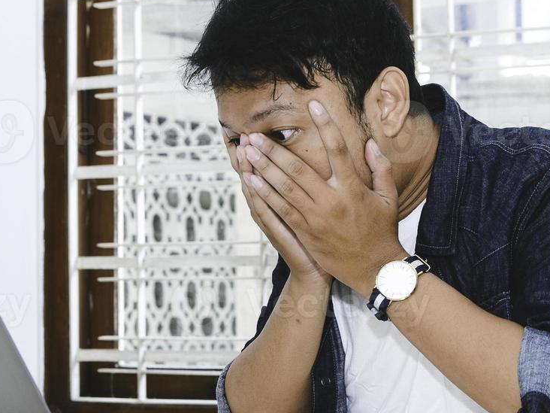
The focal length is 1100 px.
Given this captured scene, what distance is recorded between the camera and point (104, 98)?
2.44 metres

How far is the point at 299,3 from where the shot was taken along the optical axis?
126 cm

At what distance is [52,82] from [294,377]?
1357 millimetres

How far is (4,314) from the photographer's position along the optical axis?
2.42 metres

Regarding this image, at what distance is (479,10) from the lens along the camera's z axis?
2.19 meters

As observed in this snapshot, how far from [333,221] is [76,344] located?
1.37m

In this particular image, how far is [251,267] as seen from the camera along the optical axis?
2.33 m

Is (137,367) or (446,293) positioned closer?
(446,293)

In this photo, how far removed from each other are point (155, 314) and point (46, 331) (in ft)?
0.81

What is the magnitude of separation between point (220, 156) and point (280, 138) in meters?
1.07

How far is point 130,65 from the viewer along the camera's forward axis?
2495 millimetres

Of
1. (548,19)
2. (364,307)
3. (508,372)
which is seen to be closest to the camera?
(508,372)

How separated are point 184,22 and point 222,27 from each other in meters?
1.19

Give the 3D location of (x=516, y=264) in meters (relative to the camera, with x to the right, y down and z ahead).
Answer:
(0.27, 0.06, 1.24)

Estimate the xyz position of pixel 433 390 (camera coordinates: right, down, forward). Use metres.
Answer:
(0.19, 0.22, 1.32)

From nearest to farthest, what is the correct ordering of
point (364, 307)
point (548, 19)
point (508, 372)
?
point (508, 372), point (364, 307), point (548, 19)

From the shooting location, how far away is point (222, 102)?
127 centimetres

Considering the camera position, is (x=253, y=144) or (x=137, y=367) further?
(x=137, y=367)

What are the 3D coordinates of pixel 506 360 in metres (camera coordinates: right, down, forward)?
(0.22, 0.15, 1.08)

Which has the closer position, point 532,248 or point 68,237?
point 532,248

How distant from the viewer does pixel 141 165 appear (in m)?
2.38

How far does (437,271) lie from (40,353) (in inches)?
54.0

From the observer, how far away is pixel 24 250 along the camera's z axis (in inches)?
96.2
